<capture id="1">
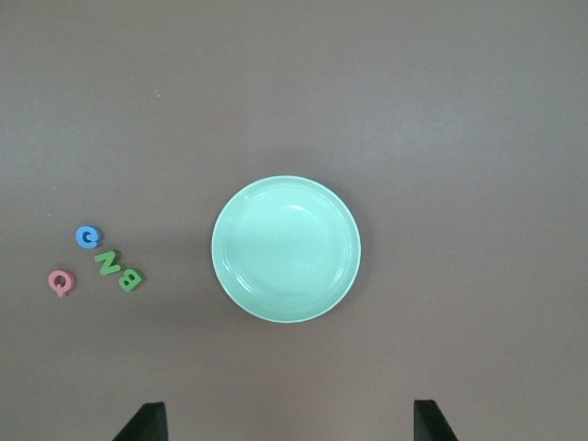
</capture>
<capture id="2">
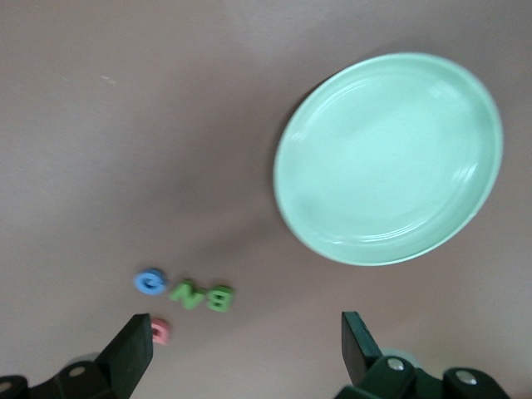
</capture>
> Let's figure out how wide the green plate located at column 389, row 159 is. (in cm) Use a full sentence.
The width across the green plate located at column 389, row 159 works out to 19.9 cm.
